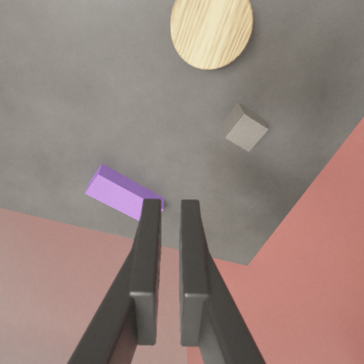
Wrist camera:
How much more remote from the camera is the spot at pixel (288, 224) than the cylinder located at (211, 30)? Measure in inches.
46.2 inches
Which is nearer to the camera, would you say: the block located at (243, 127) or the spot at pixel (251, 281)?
the block located at (243, 127)
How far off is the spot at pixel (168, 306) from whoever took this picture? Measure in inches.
23.6 inches
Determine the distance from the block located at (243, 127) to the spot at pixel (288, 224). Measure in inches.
48.7 inches
